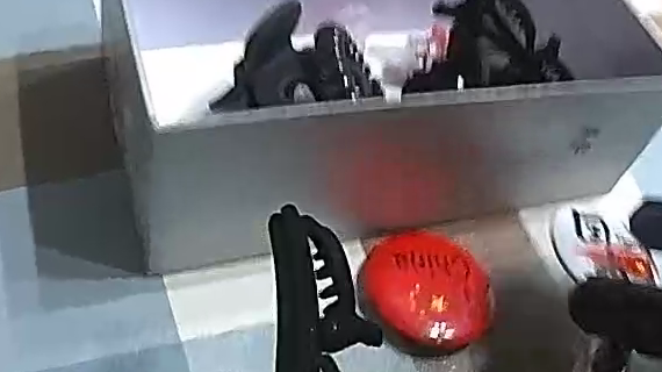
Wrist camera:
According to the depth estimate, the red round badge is 8 inches from the camera.
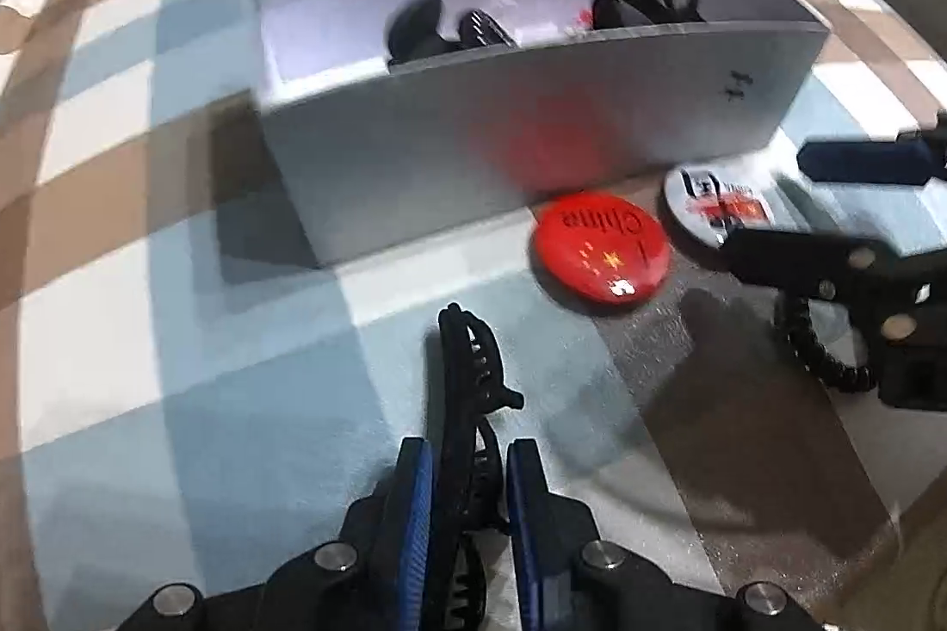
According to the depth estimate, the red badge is 6 inches from the camera.
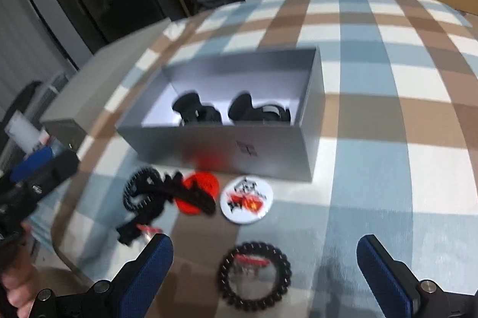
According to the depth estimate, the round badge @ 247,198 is 7 inches from the camera.
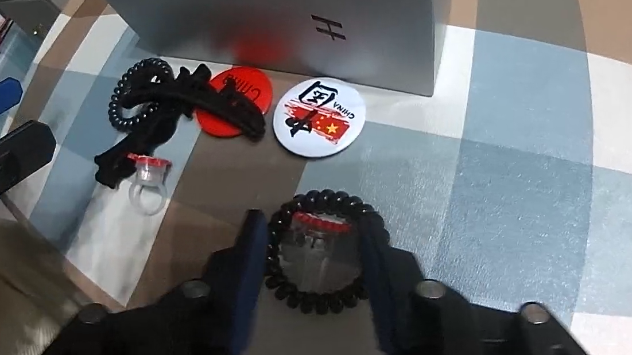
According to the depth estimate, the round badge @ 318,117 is 6 inches from the camera.
